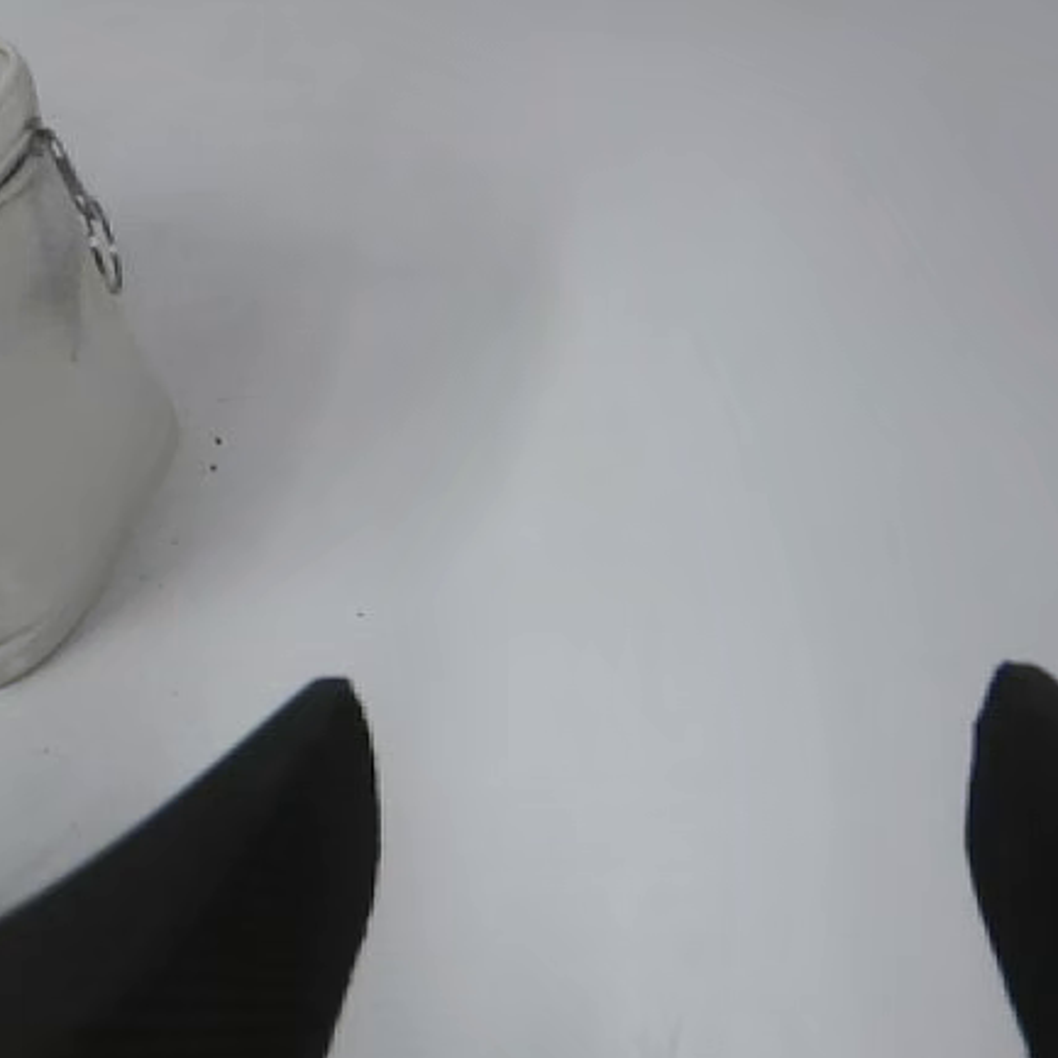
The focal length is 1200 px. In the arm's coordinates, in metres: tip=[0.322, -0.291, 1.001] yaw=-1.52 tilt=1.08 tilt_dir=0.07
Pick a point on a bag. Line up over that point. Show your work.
Bag: at (3, 394)
Spot straight below the gripper: below the image
Offset right in the image ≈ -0.185 m
Offset up in the image ≈ 0.181 m
Image right, in the arm's axes = (cos(yaw), sin(yaw)) = (cos(-1.52), sin(-1.52)) = (0.051, -0.999)
Image up, in the arm's axes = (-sin(yaw), cos(yaw)) = (0.999, 0.051)
Move = offset right × image right + offset up × image up = -0.185 × (0.051, -0.999) + 0.181 × (0.999, 0.051) = (0.171, 0.194) m
Goal = tip + move = (0.322, -0.291) + (0.171, 0.194) = (0.493, -0.097) m
Distance to move = √(0.171² + 0.194²) = 0.259 m
Lined up before the move (within 0.02 m)? 0.259 ≥ 0.02, so no
